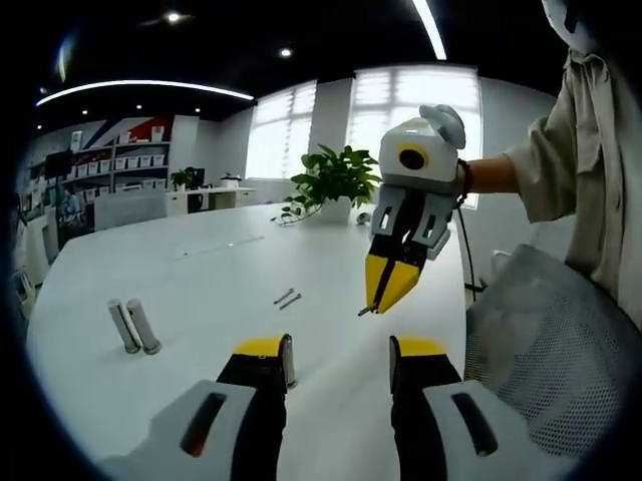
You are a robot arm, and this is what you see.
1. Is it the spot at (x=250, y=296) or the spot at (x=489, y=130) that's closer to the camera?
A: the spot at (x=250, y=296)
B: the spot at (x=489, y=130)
A
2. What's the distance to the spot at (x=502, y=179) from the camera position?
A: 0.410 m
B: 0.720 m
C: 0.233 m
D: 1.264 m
C
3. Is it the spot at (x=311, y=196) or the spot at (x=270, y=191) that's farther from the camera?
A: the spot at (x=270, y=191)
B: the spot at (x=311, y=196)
A
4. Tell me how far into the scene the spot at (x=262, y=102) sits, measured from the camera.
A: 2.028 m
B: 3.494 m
B
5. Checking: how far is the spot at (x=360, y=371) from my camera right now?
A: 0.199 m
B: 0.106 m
A
